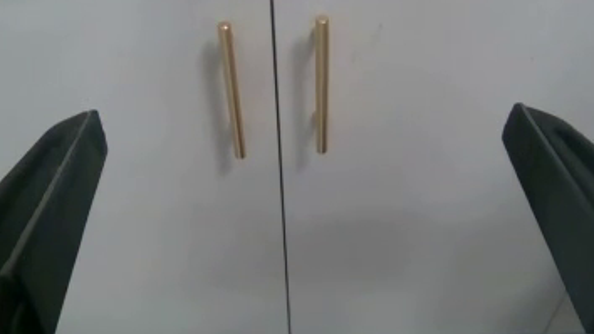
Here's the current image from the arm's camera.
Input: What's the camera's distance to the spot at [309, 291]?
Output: Approximately 73.5 cm.
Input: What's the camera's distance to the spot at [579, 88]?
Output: 54.4 cm, roughly.
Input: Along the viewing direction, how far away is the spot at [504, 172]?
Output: It's about 61.4 cm away.
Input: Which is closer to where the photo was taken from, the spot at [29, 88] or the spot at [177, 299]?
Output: That's the spot at [29, 88].
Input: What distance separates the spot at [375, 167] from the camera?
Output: About 58.7 cm.
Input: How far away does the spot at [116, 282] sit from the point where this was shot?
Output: About 67.3 cm from the camera.
